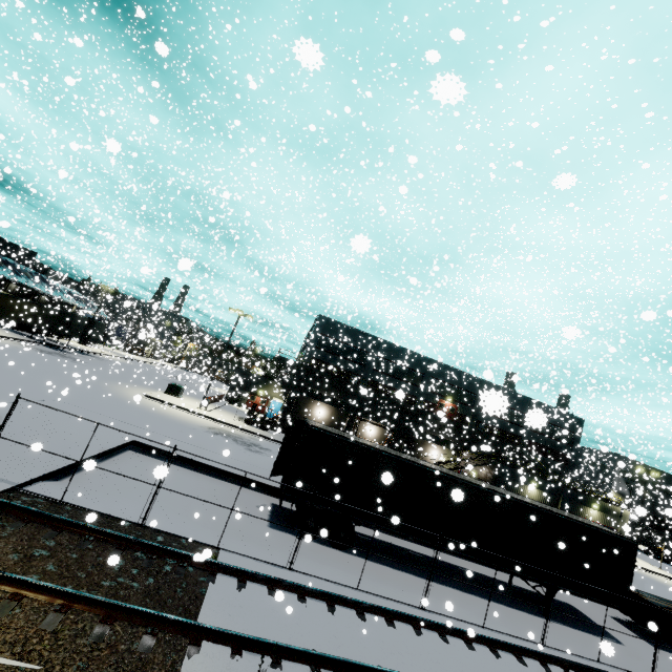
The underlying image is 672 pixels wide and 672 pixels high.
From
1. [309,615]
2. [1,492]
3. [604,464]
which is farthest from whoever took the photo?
[604,464]

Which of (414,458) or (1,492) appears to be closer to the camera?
(1,492)

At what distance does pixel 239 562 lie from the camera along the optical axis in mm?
8625

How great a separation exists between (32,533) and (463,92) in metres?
10.2

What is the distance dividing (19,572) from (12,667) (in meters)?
1.86

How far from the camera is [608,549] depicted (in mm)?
14281

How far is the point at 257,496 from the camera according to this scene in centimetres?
1542

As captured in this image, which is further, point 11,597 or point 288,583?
point 288,583

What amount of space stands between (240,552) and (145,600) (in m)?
3.47

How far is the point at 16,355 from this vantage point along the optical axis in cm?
2641

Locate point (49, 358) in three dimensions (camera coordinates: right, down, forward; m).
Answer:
(-26.11, 2.06, 30.66)

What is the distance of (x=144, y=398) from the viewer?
28109 millimetres

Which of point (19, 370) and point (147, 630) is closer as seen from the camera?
point (147, 630)

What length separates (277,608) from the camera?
7367mm

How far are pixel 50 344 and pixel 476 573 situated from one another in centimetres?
4700

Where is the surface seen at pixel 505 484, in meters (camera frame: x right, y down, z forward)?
(18.52, 16.22, 36.69)

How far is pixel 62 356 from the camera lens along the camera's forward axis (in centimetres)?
3475

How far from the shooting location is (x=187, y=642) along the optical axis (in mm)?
5660

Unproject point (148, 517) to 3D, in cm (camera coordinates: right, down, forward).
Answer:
(-530, 512, 950)

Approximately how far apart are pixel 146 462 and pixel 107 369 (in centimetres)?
2911

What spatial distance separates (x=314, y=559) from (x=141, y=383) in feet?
105

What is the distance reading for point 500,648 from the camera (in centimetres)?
895

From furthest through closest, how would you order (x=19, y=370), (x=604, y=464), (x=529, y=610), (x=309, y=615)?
(x=604, y=464) > (x=19, y=370) > (x=529, y=610) > (x=309, y=615)
